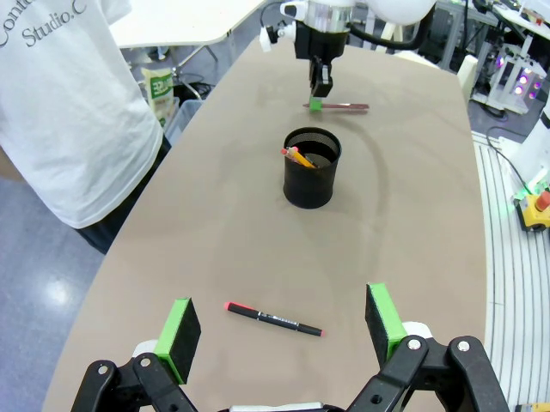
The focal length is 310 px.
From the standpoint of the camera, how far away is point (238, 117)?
2.044 ft

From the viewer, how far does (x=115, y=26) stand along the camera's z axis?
3.325 feet

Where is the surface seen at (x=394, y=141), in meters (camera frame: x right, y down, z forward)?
(0.235, -0.141, 0.578)

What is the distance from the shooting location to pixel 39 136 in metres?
0.416

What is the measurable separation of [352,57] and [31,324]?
6.449ft

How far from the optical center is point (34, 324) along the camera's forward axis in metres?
1.282

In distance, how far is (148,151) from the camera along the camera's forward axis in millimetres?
666

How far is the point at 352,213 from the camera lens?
0.491 metres

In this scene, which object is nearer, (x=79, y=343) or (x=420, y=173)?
(x=79, y=343)

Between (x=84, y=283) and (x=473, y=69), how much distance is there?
2042mm

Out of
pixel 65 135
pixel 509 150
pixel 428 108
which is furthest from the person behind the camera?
pixel 509 150

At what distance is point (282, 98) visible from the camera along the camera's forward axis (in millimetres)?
653

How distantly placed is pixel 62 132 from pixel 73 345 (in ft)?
1.174

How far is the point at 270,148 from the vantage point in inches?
22.47

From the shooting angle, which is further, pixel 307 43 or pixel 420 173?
pixel 420 173

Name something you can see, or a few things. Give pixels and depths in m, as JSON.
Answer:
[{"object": "holder", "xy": [311, 167], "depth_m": 0.416}, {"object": "black pen", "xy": [275, 318], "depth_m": 0.393}]

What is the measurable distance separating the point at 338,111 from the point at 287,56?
25.9 cm

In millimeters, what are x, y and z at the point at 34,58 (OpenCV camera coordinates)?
(-370, -235, 331)
